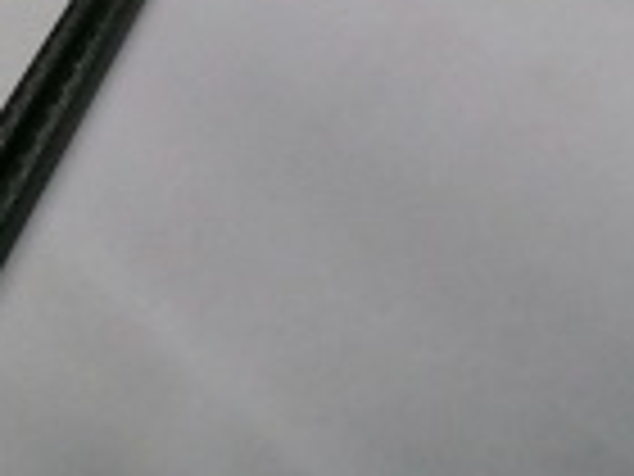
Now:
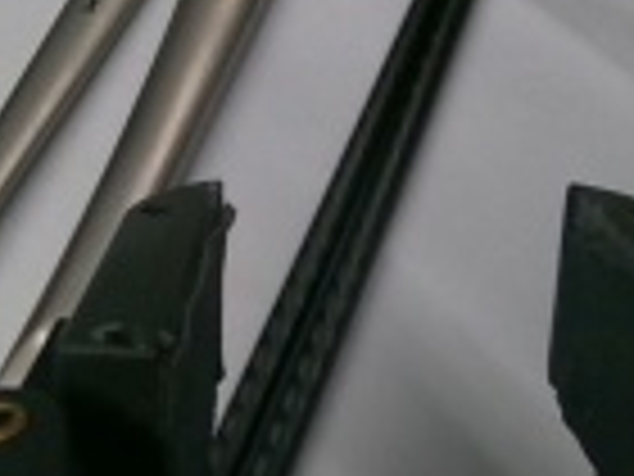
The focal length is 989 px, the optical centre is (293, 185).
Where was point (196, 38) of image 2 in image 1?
out of view
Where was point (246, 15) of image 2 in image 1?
out of view
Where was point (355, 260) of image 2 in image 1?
out of view
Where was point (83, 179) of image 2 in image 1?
out of view
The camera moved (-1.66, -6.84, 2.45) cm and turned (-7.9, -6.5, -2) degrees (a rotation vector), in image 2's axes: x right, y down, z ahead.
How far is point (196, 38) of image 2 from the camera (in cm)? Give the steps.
Same point in image 1: out of view, so can't triangulate
Depth by eye ≈ 16.2 cm
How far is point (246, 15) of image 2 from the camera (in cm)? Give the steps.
Same point in image 1: out of view, so can't triangulate
Depth by eye ≈ 16.5 cm
